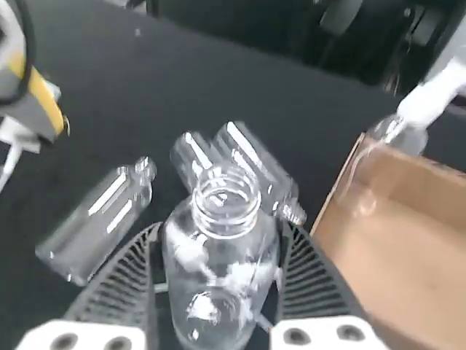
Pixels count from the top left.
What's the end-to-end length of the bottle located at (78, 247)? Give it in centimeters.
11.3 cm
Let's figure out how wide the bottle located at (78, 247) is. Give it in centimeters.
4.3 cm
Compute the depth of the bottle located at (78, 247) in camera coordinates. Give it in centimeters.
23.3 cm
